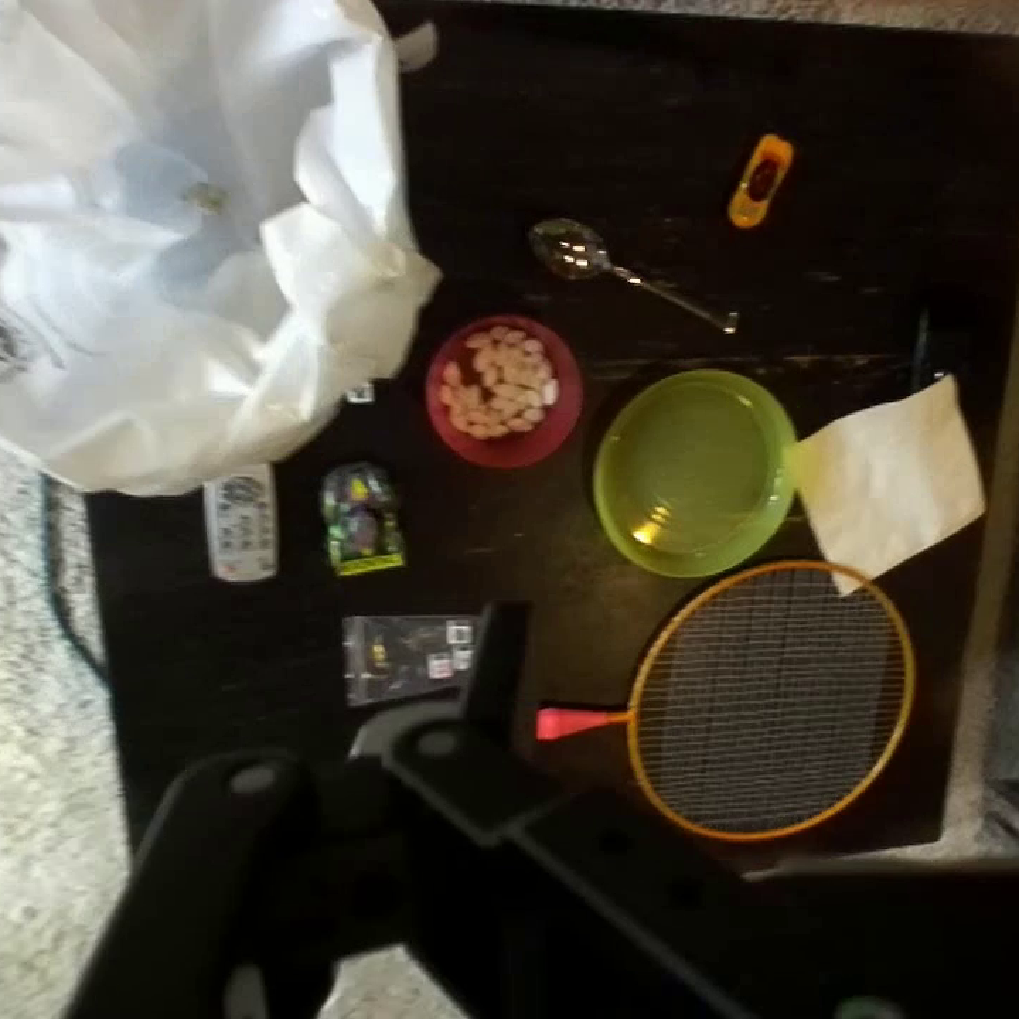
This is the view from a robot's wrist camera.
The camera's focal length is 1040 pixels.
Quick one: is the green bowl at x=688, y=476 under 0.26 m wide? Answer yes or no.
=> yes
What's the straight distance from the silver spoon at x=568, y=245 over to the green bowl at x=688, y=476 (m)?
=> 0.231 m
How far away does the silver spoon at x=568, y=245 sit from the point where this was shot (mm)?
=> 824 mm
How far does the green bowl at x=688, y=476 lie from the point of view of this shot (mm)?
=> 929 mm
